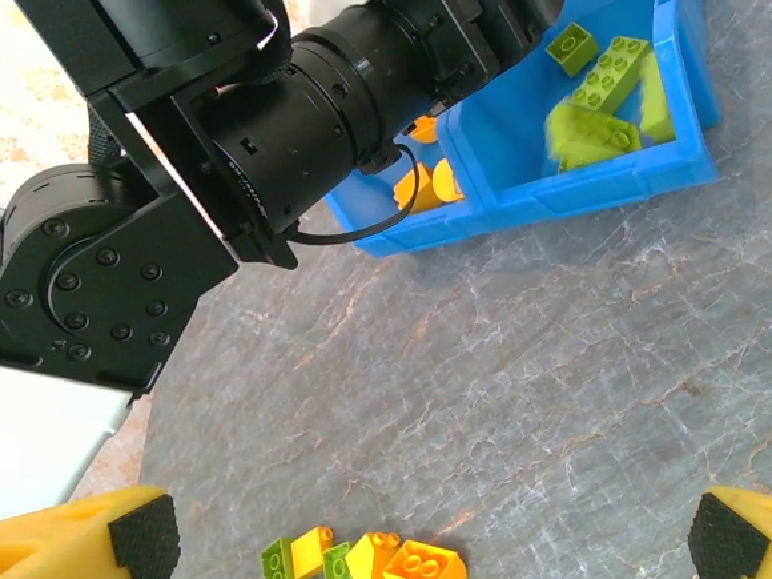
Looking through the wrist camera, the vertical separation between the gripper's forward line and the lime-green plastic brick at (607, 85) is two inches up.
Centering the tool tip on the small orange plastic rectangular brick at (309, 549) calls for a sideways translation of four inches left.
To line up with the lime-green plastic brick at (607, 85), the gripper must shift right.
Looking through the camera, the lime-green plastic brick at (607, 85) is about sixteen inches away.
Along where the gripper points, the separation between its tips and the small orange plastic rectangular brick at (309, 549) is ten inches.
